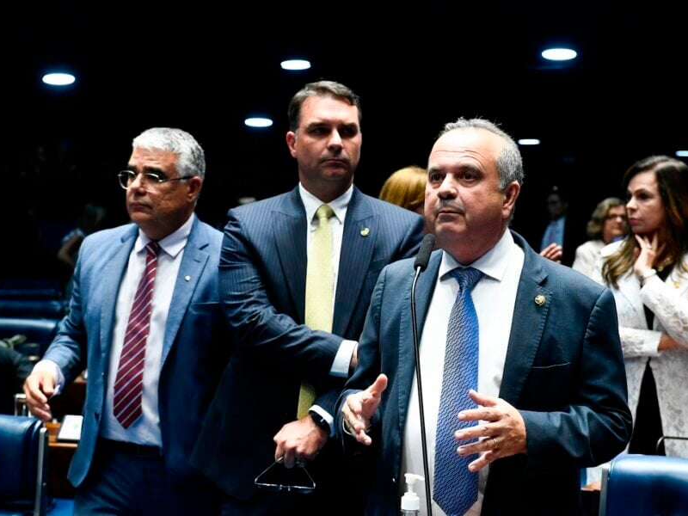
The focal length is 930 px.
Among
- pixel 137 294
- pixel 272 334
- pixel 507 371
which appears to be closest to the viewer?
pixel 507 371

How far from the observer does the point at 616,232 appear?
6318 millimetres

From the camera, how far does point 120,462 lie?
8.83ft

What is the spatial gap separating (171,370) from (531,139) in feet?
19.4

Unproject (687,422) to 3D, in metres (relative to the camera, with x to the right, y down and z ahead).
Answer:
(1.10, 0.53, 3.01)

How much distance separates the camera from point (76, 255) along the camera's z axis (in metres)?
8.92

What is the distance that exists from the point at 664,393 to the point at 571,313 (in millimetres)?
1417

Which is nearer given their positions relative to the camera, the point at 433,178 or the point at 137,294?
the point at 433,178

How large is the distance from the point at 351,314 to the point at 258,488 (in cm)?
52

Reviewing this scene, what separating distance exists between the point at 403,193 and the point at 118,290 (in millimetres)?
1083

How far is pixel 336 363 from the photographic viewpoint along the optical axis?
7.64 feet

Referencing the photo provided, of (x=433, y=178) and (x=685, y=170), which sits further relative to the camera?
(x=685, y=170)

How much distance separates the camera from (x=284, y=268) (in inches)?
97.9

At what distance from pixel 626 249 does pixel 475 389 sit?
1.60 meters

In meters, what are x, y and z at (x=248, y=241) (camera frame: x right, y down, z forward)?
(-0.26, -0.05, 2.54)

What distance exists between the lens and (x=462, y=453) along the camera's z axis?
64.4 inches

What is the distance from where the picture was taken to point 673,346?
3.03 meters

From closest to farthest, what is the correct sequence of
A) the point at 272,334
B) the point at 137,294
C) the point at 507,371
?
1. the point at 507,371
2. the point at 272,334
3. the point at 137,294

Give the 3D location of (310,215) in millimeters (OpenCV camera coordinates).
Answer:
(-93, -117, 2564)

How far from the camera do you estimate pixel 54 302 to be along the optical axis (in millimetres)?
6259

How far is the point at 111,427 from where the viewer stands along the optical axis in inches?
107

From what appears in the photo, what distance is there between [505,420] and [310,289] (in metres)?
0.95

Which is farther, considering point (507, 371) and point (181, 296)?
point (181, 296)
